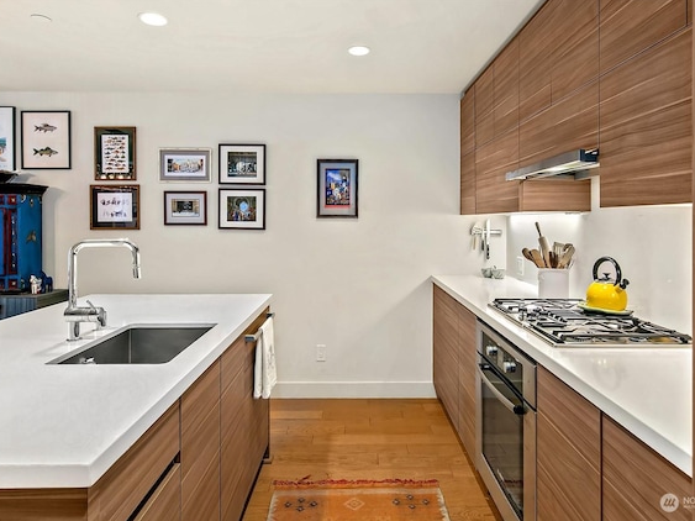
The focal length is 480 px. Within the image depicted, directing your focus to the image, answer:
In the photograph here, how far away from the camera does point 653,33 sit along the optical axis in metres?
1.42

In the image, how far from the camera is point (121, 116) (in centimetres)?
399

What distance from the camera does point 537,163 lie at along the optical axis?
221cm

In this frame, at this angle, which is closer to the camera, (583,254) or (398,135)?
(583,254)

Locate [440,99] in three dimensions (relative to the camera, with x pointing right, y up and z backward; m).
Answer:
(0.77, 1.33, -3.94)

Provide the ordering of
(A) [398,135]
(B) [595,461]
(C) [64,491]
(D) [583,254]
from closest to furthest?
(C) [64,491] < (B) [595,461] < (D) [583,254] < (A) [398,135]

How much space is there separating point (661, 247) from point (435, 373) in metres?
2.32

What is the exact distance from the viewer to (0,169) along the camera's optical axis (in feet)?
13.2

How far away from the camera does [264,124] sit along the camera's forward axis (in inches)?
156

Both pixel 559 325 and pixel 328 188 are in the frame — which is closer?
pixel 559 325

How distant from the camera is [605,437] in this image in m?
1.17

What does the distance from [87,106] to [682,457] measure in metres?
4.48

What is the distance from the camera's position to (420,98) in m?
3.94

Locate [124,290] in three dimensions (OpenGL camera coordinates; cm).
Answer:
(-189, -26, -409)

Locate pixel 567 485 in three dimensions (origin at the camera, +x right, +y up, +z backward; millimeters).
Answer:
(641, -656, -1378)

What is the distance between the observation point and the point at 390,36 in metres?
2.77

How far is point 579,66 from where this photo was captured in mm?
1891

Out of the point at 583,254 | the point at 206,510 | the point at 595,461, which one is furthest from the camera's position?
the point at 583,254

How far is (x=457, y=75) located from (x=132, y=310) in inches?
106

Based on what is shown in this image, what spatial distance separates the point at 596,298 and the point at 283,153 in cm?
273

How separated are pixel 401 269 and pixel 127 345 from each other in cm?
241

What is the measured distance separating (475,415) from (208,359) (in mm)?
1549

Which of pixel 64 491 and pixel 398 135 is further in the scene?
pixel 398 135
